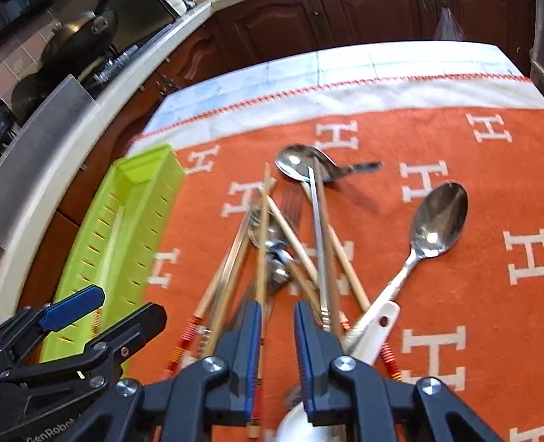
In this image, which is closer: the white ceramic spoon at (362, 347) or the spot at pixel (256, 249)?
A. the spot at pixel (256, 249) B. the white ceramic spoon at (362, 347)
B
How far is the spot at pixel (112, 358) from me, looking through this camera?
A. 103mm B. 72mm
A
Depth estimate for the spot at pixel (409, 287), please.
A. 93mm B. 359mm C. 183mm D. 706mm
C
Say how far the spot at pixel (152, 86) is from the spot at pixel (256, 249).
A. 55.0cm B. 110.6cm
A
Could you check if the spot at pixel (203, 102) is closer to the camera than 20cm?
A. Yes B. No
B
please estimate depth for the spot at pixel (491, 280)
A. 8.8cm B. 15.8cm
B
